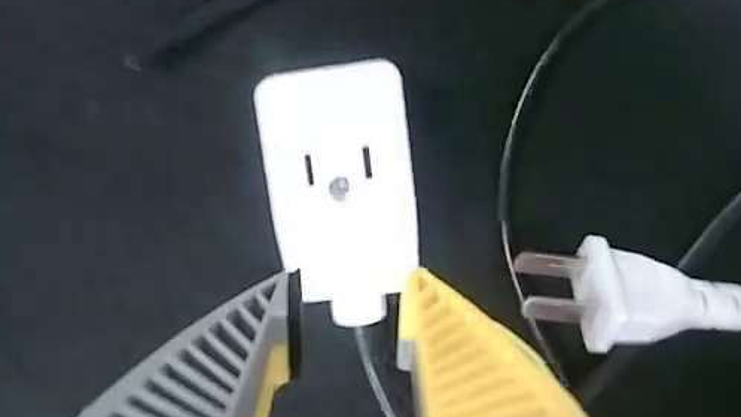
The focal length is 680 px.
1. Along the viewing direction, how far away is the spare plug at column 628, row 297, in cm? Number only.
14.4
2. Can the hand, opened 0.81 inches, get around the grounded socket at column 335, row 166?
No.
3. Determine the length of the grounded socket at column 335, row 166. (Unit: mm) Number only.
56
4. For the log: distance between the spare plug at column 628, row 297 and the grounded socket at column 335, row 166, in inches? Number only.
2.7
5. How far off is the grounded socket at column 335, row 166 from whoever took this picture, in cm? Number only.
14.1
